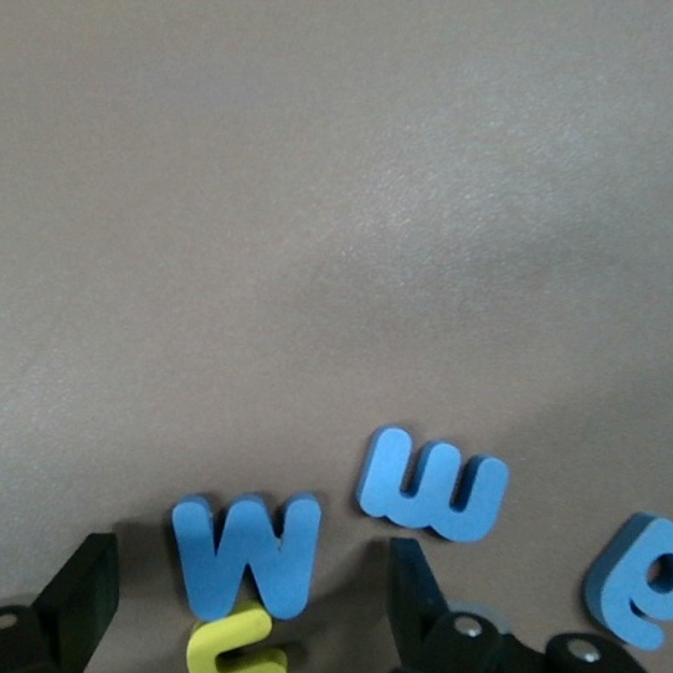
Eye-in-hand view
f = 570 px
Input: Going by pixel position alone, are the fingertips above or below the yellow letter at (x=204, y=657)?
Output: The fingertips appear above the yellow letter at (x=204, y=657) in the picture.
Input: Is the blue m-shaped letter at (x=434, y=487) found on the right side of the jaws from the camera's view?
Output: yep
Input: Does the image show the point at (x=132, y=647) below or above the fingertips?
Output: The point at (x=132, y=647) appears below the fingertips in the image.
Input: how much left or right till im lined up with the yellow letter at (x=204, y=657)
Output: Approximately 1.1 cm to the left.
